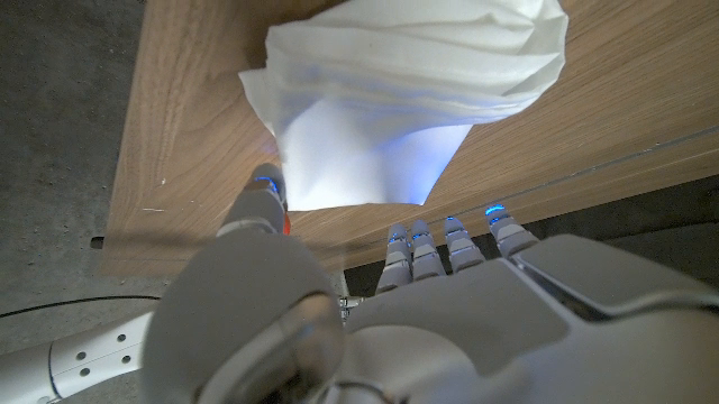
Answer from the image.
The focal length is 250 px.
[INFO] camera depth of pixel 621,202: 22 in
[INFO] viewer distance to pixel 594,30: 6 in
[INFO] pixel 178,217 depth from viewpoint: 13 in
[INFO] shallower of pixel 71,327 and pixel 179,192: Pixel 179,192
[INFO] pixel 543,57 depth estimate: 4 in
[INFO] camera-to-pixel 631,33 distance: 6 in
[INFO] line length pixel 179,192 to pixel 178,217: 3 in
[INFO] distance between pixel 631,33 and pixel 594,30: 1 in
